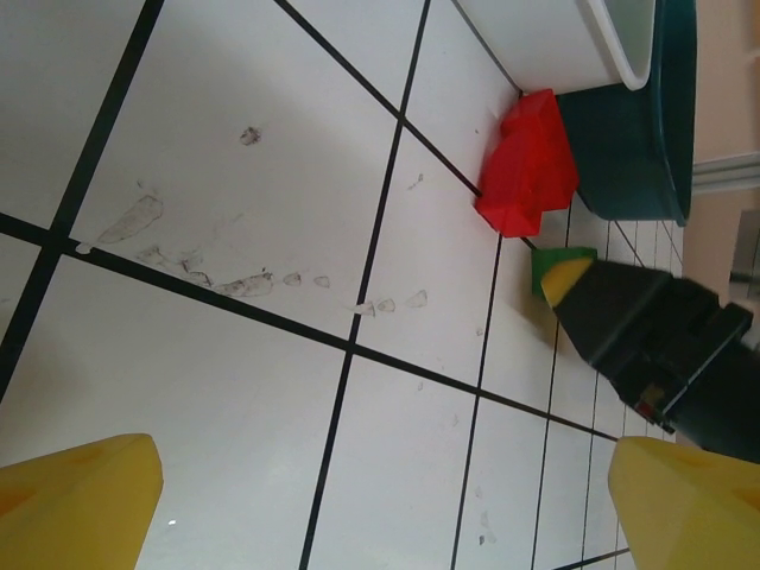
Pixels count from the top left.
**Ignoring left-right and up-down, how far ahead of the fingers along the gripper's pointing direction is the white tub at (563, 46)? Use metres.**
Roughly 0.196 metres

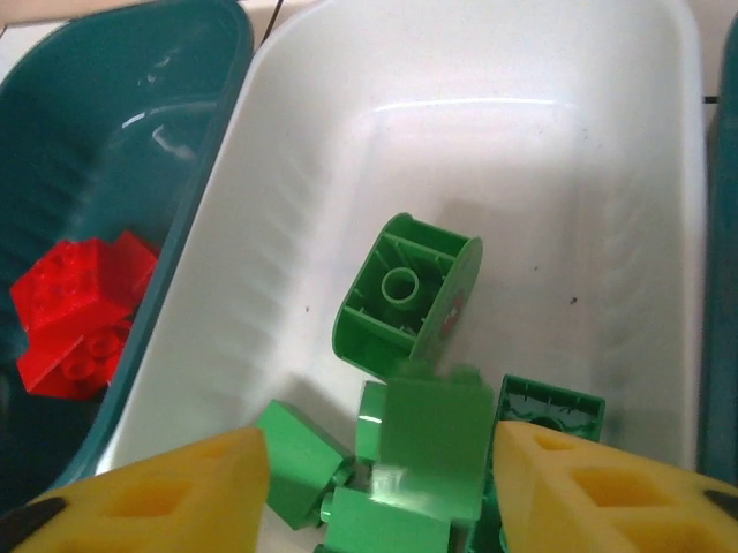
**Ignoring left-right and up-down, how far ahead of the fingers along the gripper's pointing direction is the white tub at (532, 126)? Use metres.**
Roughly 0.151 metres

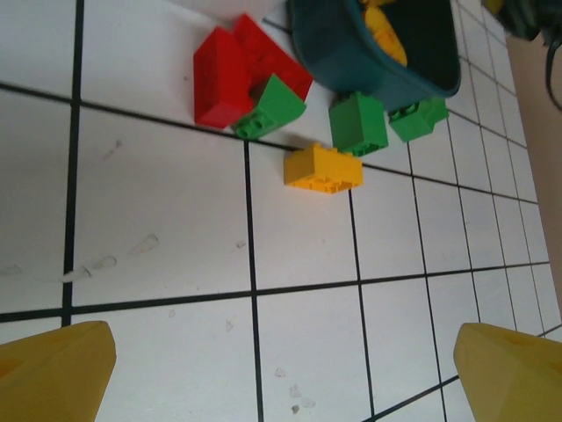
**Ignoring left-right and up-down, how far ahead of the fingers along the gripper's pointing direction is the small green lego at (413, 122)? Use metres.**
Roughly 0.266 metres

